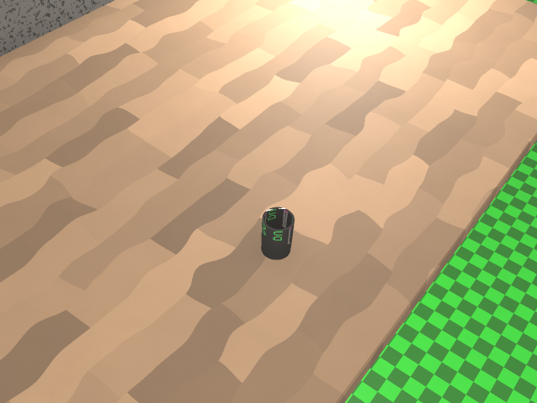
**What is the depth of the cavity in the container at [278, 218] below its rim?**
Approximately 1.7 in.

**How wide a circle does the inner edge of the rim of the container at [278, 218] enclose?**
Approximately 1.2 in.

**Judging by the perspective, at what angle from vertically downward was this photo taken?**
Approximately 44°.

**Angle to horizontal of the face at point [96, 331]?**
Approximately 0°.

